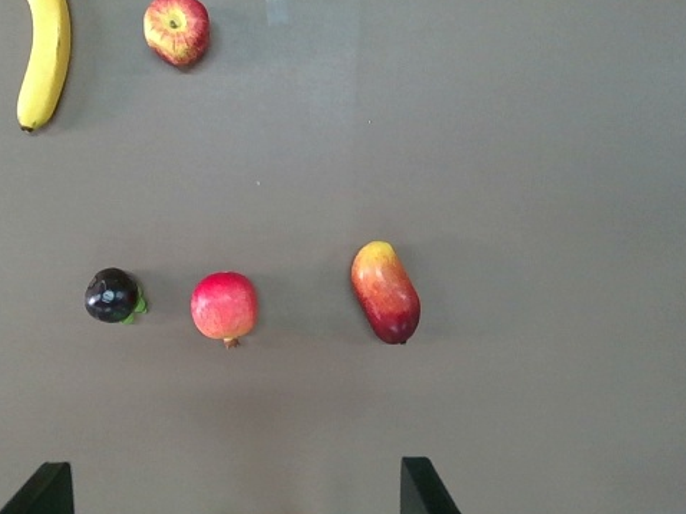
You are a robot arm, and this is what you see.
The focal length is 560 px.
The small red apple located at column 177, row 25: how wide?
(A) 7.0cm
(B) 22.9cm
(C) 12.6cm
(D) 3.8cm
Answer:
(A) 7.0cm
